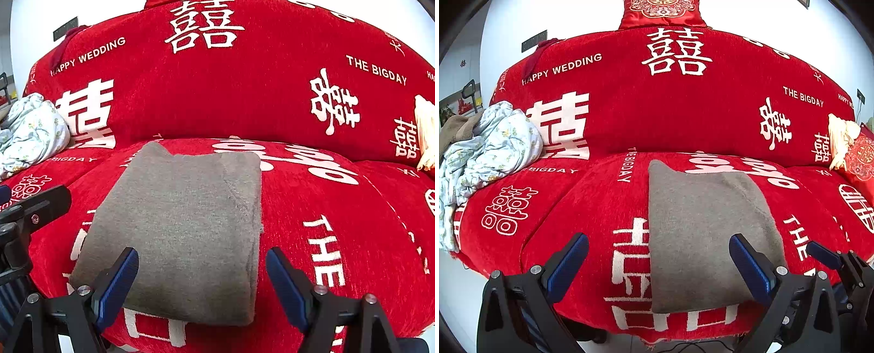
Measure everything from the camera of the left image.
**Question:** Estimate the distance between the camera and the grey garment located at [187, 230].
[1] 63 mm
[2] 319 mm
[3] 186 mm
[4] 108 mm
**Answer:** [3]

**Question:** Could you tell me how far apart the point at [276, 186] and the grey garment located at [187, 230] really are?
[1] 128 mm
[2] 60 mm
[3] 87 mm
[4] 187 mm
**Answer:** [4]

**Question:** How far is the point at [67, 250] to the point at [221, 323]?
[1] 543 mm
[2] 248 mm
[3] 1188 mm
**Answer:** [2]

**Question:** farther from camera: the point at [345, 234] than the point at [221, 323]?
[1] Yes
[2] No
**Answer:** [1]

